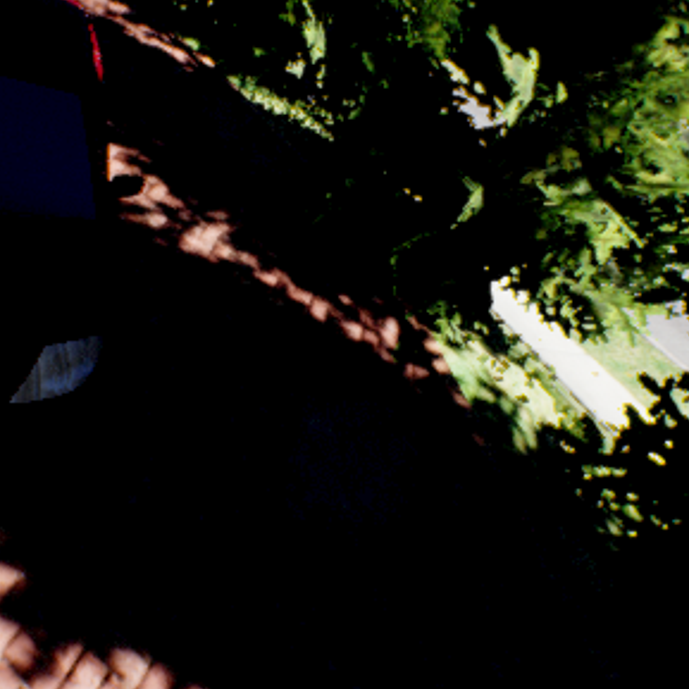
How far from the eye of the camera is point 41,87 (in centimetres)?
483

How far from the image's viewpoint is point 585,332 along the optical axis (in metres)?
7.99

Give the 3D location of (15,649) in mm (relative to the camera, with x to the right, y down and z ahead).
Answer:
(-1623, 1471, 3839)

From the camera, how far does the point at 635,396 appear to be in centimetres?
1032

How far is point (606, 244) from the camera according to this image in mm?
6481

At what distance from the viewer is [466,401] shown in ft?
22.7

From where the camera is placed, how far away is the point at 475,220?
746cm

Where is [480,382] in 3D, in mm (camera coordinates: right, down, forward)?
(1294, 312, 7489)

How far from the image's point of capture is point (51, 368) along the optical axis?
4.23 meters

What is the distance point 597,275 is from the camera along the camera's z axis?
7.45 meters

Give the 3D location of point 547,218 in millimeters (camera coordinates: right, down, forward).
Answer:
(1746, -1137, 6626)

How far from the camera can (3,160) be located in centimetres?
452
